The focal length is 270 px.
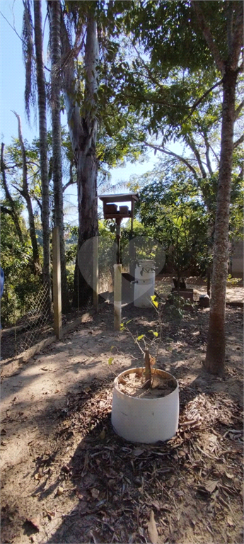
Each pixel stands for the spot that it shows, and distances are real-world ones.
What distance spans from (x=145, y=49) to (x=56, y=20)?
2.94 metres

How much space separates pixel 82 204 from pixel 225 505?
18.8 ft

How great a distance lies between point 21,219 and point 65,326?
6.88m

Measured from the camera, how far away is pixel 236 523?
4.40ft

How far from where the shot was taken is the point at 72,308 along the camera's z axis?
589 centimetres

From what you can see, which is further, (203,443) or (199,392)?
(199,392)

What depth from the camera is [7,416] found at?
2242 mm

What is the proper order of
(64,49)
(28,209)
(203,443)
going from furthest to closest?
(28,209), (64,49), (203,443)

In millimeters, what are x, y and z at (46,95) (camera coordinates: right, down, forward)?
(-1516, -3520, 5469)

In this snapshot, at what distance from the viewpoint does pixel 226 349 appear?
11.7ft

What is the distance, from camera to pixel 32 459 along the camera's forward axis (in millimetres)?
1756

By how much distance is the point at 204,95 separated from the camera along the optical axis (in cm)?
258

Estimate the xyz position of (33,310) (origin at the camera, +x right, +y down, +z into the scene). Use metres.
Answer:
(-1.49, 0.65, 4.59)

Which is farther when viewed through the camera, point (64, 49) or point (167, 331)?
point (64, 49)

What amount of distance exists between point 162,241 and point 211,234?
1.09 m

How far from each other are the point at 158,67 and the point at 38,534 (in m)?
4.48

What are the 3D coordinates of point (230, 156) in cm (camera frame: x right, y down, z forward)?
(102, -108, 257)

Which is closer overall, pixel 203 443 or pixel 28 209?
pixel 203 443

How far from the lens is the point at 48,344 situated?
3834 mm

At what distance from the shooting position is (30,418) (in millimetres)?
2191

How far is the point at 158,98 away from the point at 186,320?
11.5 feet

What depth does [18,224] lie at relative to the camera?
28.9ft

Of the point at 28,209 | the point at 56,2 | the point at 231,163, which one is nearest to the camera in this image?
the point at 231,163
